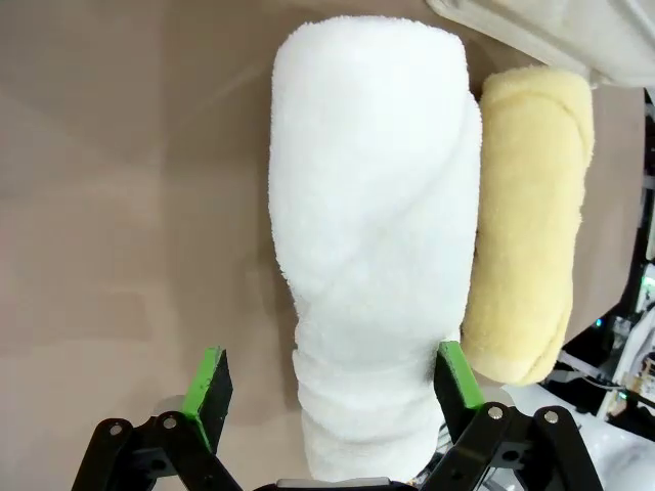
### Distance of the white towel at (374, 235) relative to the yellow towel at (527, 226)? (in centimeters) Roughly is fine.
Straight-line distance, the yellow towel at (527, 226) to the white towel at (374, 235): 12 centimeters.

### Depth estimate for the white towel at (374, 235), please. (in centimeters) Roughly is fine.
Relative to the camera, the white towel at (374, 235) sits at a depth of 13 centimeters.

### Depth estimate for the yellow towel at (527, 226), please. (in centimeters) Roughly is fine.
The depth at the yellow towel at (527, 226) is 20 centimeters.

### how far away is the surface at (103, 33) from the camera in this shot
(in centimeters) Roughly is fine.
Along the camera's viewing axis, the surface at (103, 33) is 12 centimeters out.

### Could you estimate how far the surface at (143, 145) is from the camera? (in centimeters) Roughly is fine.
The estimated depth of the surface at (143, 145) from the camera is 14 centimeters.

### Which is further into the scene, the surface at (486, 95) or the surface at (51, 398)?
Out of the surface at (486, 95) and the surface at (51, 398), the one further from the camera is the surface at (486, 95).

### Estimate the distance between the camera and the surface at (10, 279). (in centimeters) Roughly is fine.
The image puts the surface at (10, 279) at a depth of 12 centimeters.

